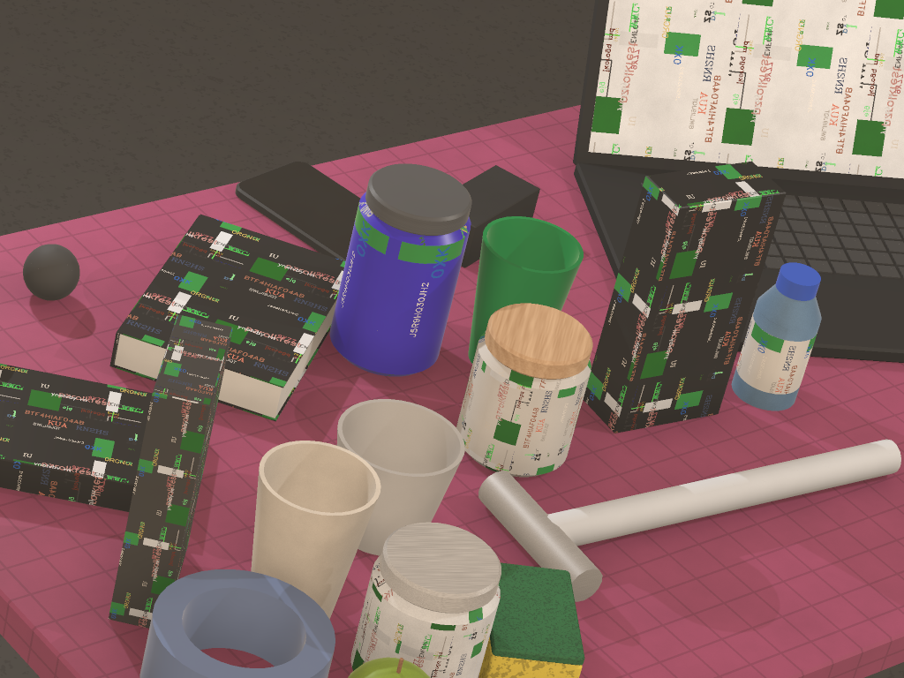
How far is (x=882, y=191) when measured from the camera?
270.3 cm

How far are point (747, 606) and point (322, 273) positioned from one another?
0.407 metres

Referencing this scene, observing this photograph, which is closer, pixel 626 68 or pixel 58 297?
pixel 58 297

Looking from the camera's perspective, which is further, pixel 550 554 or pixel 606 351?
pixel 606 351

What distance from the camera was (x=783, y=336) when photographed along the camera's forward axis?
7.814ft

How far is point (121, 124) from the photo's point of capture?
413.9 cm

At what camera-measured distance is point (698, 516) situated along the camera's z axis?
7.449 ft

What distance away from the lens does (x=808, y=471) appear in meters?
2.318

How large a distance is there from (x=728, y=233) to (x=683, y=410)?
152 millimetres

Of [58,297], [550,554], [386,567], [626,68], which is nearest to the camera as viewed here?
[386,567]

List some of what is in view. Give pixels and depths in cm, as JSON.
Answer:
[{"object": "sponge", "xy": [534, 626], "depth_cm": 208.0}, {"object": "hammer", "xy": [668, 505], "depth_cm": 225.0}]

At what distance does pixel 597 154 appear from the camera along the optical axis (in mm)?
2639

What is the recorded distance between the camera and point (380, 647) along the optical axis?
2027 mm

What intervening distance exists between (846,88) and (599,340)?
442mm

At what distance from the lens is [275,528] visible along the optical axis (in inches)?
80.46

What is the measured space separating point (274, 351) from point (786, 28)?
589 mm

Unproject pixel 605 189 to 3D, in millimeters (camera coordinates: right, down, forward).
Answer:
(120, -117, 2610)

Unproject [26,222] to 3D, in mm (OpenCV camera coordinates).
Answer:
(-500, -137, 3907)
